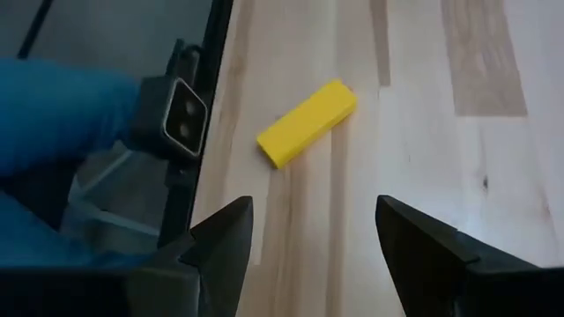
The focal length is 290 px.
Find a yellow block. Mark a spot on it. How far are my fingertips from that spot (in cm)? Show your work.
Where the fingertips would meet: at (313, 209), depth ~ 10.9 cm
Yellow block: at (307, 122), depth ~ 20.1 cm
Ahead = object depth - fingertip depth = 20.1 - 10.9 = 9.2 cm
Right of the fingertips ~ 0.5 cm
Down from the fingertips ~ -4.5 cm
Straight-line distance = sqrt(ahead**2 + right**2 + down**2) = sqrt(9.2**2 + 0.5**2 + (-4.5)**2) = 10.3 cm
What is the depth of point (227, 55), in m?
0.252
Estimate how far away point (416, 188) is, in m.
0.188
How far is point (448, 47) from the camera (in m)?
0.222
